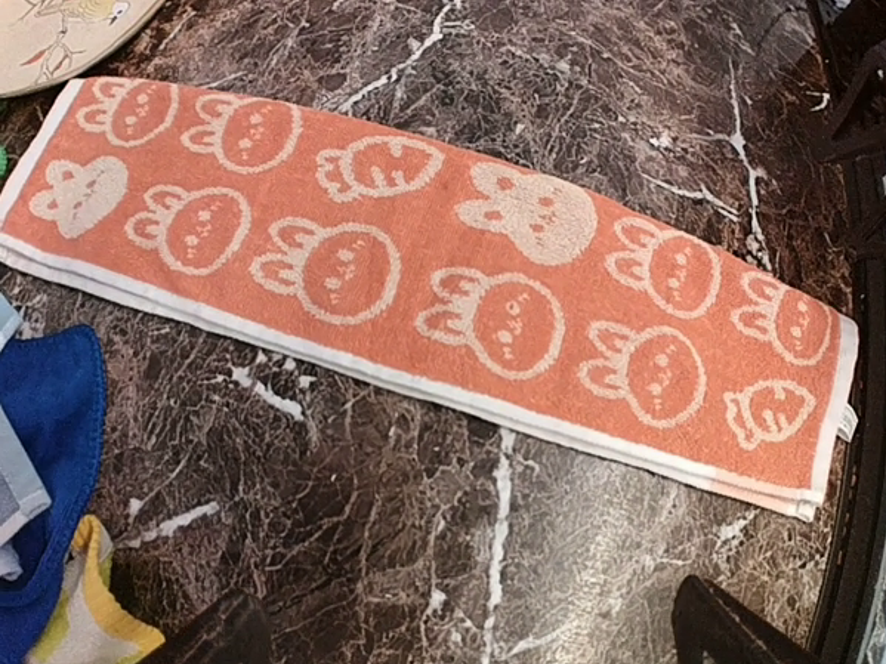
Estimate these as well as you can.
The orange towel at pixel (x=441, y=274) and the blue towel at pixel (x=53, y=374) differ in distance from the gripper's fingertips, and the farther object is the blue towel.
Moving the cloth at pixel (x=93, y=641) over to the orange towel at pixel (x=441, y=274) requires a horizontal shift in the frame to the right.
Toward the blue towel at pixel (x=53, y=374), the cloth at pixel (x=93, y=641) must move in the image in this vertical direction: up.
